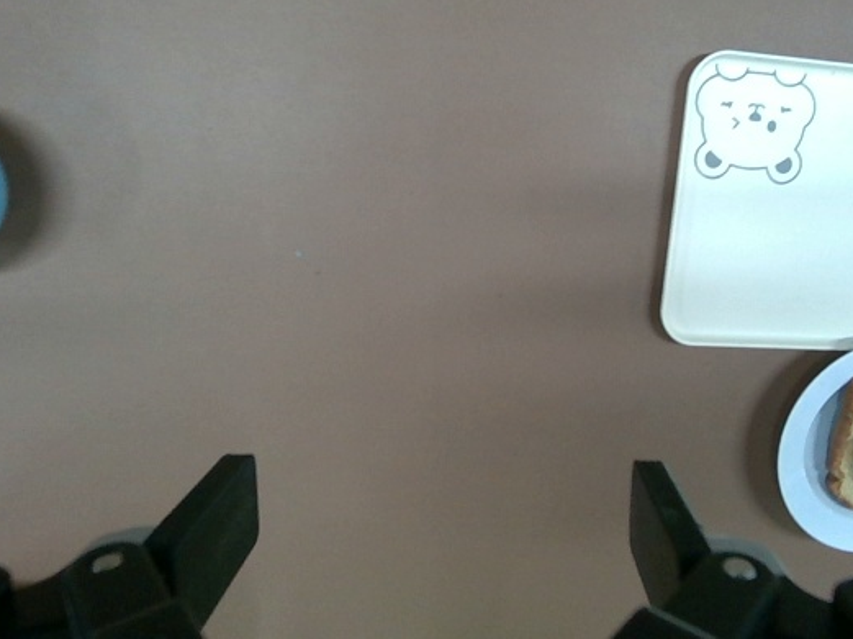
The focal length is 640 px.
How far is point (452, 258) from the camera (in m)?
0.563
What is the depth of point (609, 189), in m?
0.569
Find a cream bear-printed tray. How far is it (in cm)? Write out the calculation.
Position in the image: (837, 208)
Opposite edges: (831, 348), (841, 64)
Span in pixels = √((841 − 831)² + (348 − 64)²) = 284 px
Real span ≈ 26.8 cm
Distance from the camera = focal length × real span / span in pixels = 640 × 26.8 / 284 = 60.4 cm
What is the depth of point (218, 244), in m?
0.538
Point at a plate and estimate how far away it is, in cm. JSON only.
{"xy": [842, 528], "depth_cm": 62.1}
